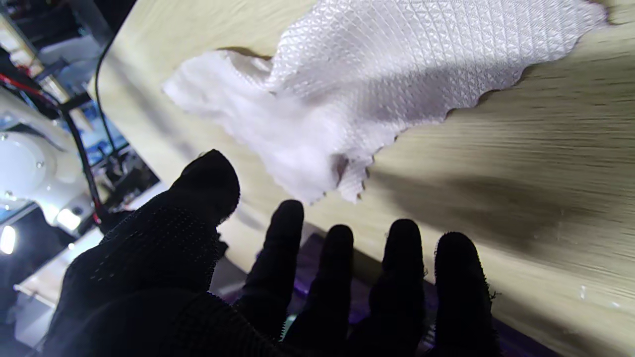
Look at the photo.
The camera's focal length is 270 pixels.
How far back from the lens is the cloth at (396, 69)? Seen from the camera, the cloth at (396, 69) lies at a depth of 12.2 centimeters.
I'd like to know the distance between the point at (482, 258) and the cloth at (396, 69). distance from the point at (482, 258) to the cloth at (396, 69) is roughly 12.8 centimeters
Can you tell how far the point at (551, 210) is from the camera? In camera coordinates, the point at (551, 210) has a depth of 12.0 centimeters.
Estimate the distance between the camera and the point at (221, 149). Seen from the camera, the point at (221, 149) lies at a depth of 34.5 centimeters.
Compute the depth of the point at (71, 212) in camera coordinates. The camera is separated from the point at (71, 212) by 34.5 centimeters.
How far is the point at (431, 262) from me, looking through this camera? The point at (431, 262) is at a depth of 20.6 centimeters.
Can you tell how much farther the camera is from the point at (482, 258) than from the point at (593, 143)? The extra depth of the point at (482, 258) over the point at (593, 143) is 7.3 centimeters.
